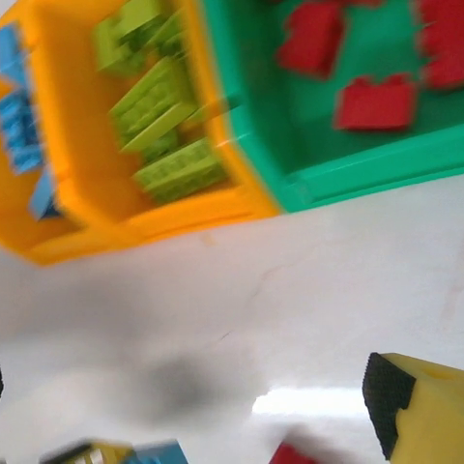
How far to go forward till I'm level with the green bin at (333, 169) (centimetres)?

10.9 centimetres

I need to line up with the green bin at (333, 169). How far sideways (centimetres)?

right: 7.3 centimetres

